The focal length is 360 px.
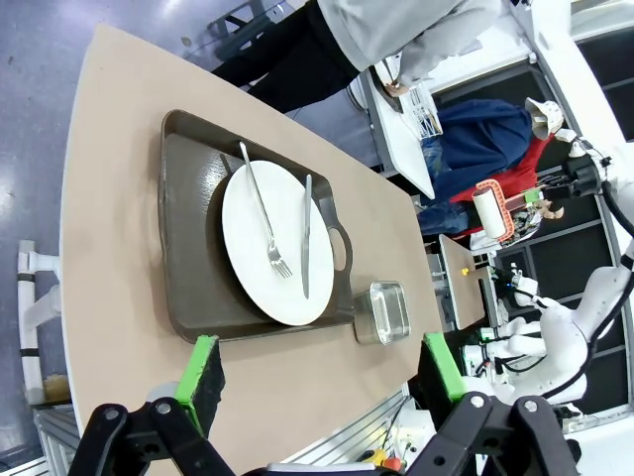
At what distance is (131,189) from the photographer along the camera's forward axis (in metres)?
0.361

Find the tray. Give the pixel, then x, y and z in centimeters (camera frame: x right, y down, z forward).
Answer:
(188, 248), at (-15.1, 0.6, 40.8)

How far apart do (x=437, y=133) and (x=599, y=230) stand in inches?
148.01

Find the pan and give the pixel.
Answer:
[387, 311]

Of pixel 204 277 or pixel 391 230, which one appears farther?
pixel 391 230

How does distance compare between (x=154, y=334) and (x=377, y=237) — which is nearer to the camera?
(x=154, y=334)

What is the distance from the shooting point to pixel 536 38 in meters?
3.916

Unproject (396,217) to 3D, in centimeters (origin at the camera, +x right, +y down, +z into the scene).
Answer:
(25.0, -8.0, 109.6)

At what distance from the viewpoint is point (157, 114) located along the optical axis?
0.415m

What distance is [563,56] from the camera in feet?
12.329

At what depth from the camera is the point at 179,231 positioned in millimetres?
403

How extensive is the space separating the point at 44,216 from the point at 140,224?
0.936 metres

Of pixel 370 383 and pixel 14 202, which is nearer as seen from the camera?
pixel 370 383

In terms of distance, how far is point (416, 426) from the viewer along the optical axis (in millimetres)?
998

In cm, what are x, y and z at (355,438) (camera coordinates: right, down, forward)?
(10.1, 50.6, 83.8)

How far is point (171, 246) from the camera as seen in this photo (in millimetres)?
388

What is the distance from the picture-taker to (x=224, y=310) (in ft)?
1.406

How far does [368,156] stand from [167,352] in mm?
3235

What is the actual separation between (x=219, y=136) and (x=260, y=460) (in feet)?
1.428
